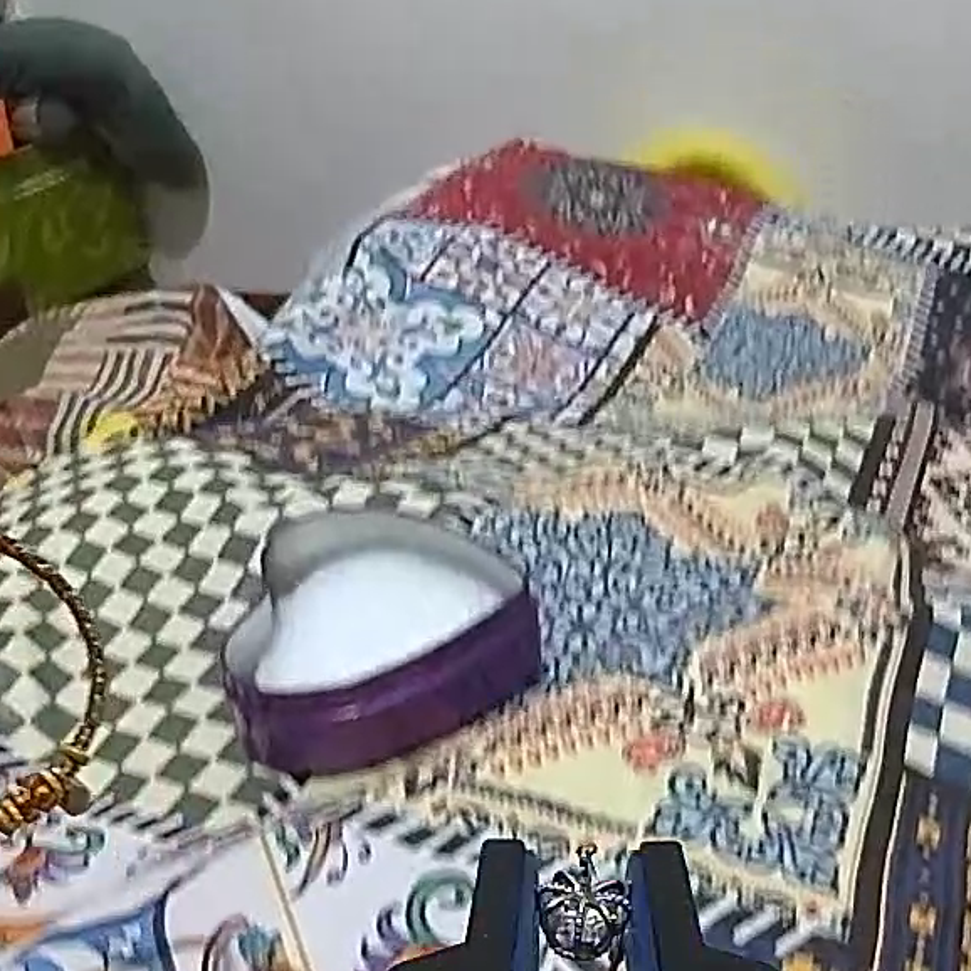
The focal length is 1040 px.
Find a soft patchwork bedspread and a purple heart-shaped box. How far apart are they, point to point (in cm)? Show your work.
Soft patchwork bedspread: pixel (963, 476), depth: about 48.4 cm
Purple heart-shaped box: pixel (393, 711), depth: about 30.6 cm
Difference in the image plane: about 26.7 cm
Depth difference = 48.4 - 30.6 = 17.8 cm
Straight-line distance = sqrt(difference in the image plane^2 + depth difference^2) = sqrt(26.7^2 + 17.8^2) = 32.1 cm
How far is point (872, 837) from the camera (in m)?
0.27
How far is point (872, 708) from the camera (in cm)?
29.9
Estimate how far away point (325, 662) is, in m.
0.32
